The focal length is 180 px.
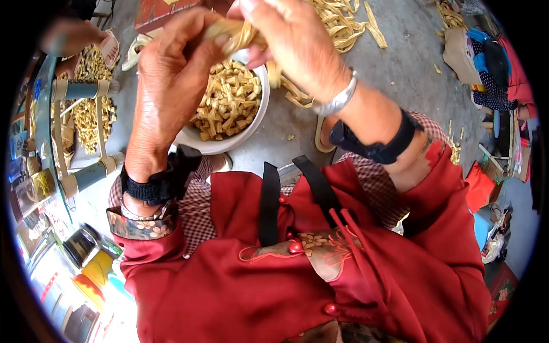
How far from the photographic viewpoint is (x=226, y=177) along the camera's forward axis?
0.314 m

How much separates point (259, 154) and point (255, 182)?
320 mm

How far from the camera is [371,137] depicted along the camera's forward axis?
142 millimetres

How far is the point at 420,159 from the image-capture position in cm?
13.3

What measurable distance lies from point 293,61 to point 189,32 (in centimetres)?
8.1

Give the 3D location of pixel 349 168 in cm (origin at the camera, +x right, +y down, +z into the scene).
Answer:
(12.2, -0.3, 27.7)

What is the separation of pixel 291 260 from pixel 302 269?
0.063 ft

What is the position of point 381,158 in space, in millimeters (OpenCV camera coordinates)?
(108, -12, 157)

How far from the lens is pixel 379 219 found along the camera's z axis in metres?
0.274

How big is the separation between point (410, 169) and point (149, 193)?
0.851 ft

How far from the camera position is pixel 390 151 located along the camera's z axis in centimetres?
14.4

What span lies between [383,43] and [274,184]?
71.3cm

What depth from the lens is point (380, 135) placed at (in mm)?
135

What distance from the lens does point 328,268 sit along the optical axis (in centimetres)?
13.0

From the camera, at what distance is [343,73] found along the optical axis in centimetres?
11.7

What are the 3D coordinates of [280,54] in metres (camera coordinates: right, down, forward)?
(0.004, -0.085, 0.109)

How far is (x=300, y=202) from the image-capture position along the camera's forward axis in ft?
0.877
